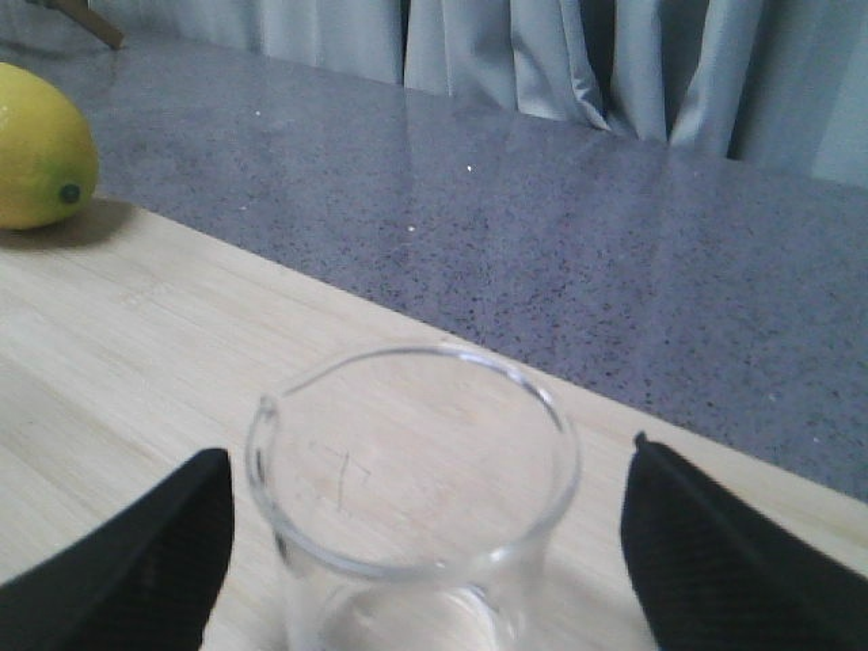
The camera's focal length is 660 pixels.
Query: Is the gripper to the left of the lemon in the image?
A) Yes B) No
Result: B) No
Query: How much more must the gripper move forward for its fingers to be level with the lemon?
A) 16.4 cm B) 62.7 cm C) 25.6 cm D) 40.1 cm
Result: A) 16.4 cm
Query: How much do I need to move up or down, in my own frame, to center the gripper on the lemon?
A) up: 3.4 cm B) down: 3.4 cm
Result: A) up: 3.4 cm
